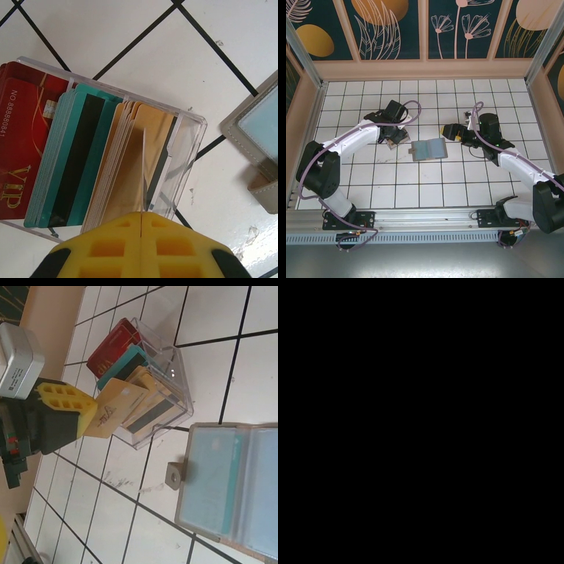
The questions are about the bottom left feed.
- For alignment with the teal card seen at 234,473, what lateral step should the arm take? Tell me briefly.
- 3.0 in right, roughly.
- I need to know whether the holder seen at 274,489 is less than 3 in from the hand's fingertips. Write 1 for yes and 0 for no.
- 0
- distance camera the tan credit card seen at 114,408
Tell me briefly.
- Estimated at 12.6 in.
- Relative to my gripper, is the tan credit card seen at 114,408 on the left or the right? Tell me briefly.
- It's left for the tan credit card seen at 114,408.
